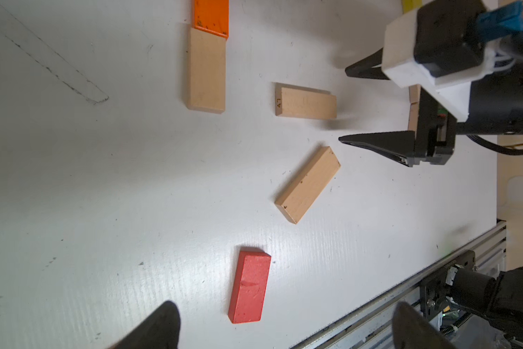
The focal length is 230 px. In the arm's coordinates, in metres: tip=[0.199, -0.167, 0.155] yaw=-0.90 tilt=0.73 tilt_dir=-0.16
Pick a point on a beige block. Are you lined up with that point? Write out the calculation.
Beige block: pixel (302, 191)
Where the gripper would land if lowered vertically: (200, 241)
Error right in the image ≈ 0.101 m
Error up in the image ≈ 0.040 m
Image right, in the arm's axes = (cos(yaw), sin(yaw)) = (cos(-0.90), sin(-0.90)) = (0.622, -0.783)
Image up, in the arm's axes = (-sin(yaw), cos(yaw)) = (0.783, 0.622)
Move = error right · image right + error up · image up = 0.101 · (0.622, -0.783) + 0.040 · (0.783, 0.622) = (0.094, -0.054) m
Target = tip + move = (0.199, -0.167) + (0.094, -0.054) = (0.293, -0.221) m
Length of the move = √(0.094² + (-0.054)²) = 0.108 m
Lined up (within 0.02 m)? 0.108 ≥ 0.02, so no
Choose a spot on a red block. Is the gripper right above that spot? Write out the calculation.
Red block: pixel (246, 303)
Where the gripper would land if lowered vertically: (200, 241)
Error right in the image ≈ 0.039 m
Error up in the image ≈ -0.058 m
Image right, in the arm's axes = (cos(yaw), sin(yaw)) = (cos(-0.90), sin(-0.90)) = (0.622, -0.783)
Image up, in the arm's axes = (-sin(yaw), cos(yaw)) = (0.783, 0.622)
Move = error right · image right + error up · image up = 0.039 · (0.622, -0.783) + (-0.058) · (0.783, 0.622) = (-0.021, -0.067) m
Target = tip + move = (0.199, -0.167) + (-0.021, -0.067) = (0.178, -0.234) m
Length of the move = √((-0.021)² + (-0.067)²) = 0.070 m
Lined up (within 0.02 m)? 0.070 ≥ 0.02, so no
